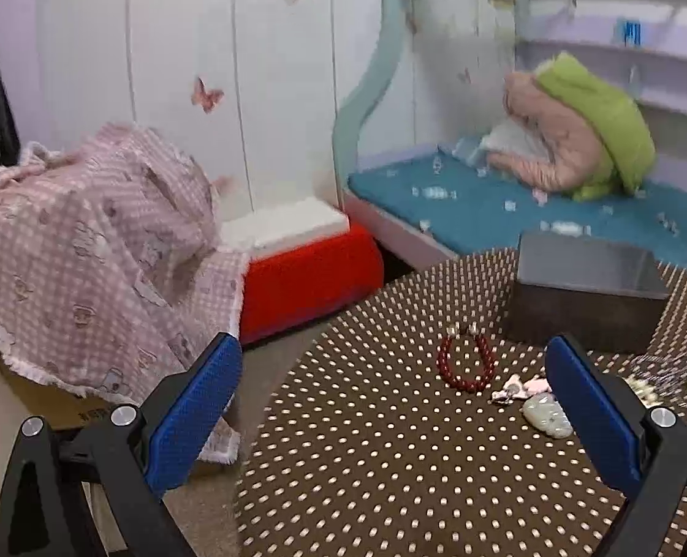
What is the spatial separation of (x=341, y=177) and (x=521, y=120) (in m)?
0.81

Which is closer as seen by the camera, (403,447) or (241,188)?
(403,447)

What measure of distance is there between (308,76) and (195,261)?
0.82 metres

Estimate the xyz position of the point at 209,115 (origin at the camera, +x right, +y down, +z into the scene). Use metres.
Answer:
(-0.508, -0.574, 1.221)

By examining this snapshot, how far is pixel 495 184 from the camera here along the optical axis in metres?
1.38

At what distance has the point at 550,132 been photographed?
1.19 m

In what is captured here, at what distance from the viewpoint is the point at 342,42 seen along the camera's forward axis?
1.29 metres

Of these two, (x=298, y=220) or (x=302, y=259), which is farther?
(x=298, y=220)

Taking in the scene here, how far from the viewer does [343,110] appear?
1428mm

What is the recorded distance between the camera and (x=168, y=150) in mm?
982

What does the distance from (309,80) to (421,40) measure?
0.57 metres

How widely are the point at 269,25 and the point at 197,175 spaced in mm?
641

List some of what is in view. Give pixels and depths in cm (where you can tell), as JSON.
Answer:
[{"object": "dark grey open box", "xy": [588, 292], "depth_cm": 25.6}, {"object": "red bead bracelet", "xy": [466, 364]}, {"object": "round dotted table", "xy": [394, 480], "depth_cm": 22.4}, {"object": "silver chain", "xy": [679, 379]}, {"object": "pale jade pendant", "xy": [548, 417], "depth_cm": 23.3}]

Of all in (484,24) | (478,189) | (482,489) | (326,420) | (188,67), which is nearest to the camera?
(482,489)

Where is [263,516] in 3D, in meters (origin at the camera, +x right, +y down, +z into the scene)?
(-0.057, 0.158, 0.208)

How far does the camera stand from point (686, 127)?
3.326ft

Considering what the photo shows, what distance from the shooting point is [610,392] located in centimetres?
7.1

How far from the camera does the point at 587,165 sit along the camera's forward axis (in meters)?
1.11
